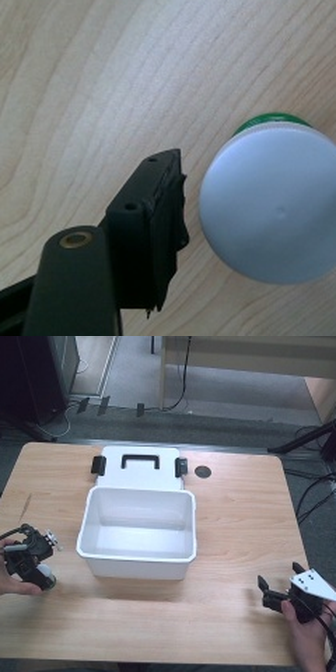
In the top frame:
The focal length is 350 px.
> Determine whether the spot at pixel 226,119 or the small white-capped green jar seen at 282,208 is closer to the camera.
the small white-capped green jar seen at 282,208
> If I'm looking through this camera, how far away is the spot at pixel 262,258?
8.4 centimetres
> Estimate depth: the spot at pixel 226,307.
15.0 centimetres
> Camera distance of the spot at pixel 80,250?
7.0 centimetres
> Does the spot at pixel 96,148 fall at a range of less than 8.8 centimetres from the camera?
no
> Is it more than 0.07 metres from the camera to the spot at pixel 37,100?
yes
